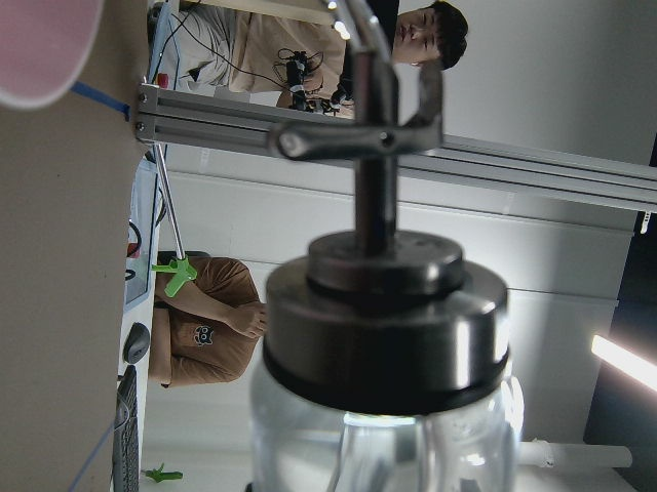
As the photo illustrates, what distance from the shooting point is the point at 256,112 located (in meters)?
0.57

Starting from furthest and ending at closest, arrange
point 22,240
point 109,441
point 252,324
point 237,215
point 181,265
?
point 237,215, point 252,324, point 181,265, point 109,441, point 22,240

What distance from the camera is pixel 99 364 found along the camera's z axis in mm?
539

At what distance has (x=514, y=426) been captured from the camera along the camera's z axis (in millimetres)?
256

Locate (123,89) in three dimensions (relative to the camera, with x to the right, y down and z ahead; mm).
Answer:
(-219, -165, 505)

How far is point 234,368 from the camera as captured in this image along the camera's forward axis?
1.66m

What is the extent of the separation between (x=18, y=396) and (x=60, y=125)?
0.684ft

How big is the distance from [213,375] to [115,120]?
4.198 ft

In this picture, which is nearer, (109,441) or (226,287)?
(109,441)

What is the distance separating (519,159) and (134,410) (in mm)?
1004

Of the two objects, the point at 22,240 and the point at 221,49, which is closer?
the point at 22,240

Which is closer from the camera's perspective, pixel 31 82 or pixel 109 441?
pixel 31 82

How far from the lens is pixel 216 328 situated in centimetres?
163.5

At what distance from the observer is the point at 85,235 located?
452 millimetres

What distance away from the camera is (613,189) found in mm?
650

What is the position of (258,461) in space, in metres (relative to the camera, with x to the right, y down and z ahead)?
(-0.038, 0.115, 0.250)

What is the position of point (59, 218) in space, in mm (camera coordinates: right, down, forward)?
(-222, -21, 388)

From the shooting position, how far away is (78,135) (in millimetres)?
406

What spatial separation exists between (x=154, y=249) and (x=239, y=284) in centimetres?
51.9

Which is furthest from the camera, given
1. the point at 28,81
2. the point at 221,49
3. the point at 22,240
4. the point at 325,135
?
the point at 221,49

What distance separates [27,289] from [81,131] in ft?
0.48

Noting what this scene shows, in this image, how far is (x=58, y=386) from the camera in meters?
0.43
